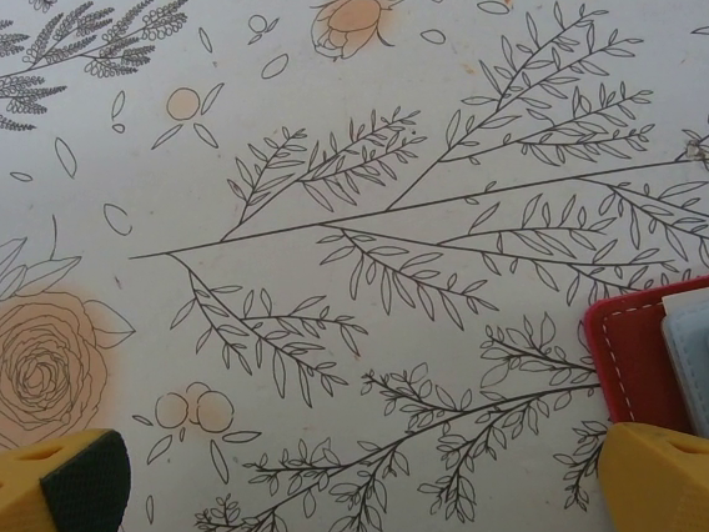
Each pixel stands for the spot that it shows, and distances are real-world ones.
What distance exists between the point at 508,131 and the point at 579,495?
7.8 cm

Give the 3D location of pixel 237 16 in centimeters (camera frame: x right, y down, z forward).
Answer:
(-3.1, -6.6, 12.9)

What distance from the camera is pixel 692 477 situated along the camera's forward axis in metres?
0.069

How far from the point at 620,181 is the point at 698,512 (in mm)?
66

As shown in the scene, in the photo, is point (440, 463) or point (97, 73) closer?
point (440, 463)

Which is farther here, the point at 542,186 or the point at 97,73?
the point at 97,73

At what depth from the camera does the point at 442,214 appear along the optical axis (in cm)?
11.1

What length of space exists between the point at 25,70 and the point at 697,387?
0.594 feet

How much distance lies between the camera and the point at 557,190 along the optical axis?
0.108 meters

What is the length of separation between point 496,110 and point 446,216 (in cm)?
2.8

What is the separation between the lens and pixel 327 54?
12.3cm

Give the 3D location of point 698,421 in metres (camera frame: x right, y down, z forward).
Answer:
(0.064, 0.029, 0.091)

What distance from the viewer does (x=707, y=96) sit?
0.106 m

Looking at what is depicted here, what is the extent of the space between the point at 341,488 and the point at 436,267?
5.2 cm

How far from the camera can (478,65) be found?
0.116 m

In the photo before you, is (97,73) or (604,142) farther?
(97,73)

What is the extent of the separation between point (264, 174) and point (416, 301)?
48mm

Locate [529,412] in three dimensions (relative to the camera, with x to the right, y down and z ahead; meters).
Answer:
(0.036, 0.030, 0.101)

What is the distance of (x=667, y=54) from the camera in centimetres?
10.9

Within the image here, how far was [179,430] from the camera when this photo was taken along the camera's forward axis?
4.39 inches

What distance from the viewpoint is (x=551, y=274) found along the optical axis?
0.105 metres
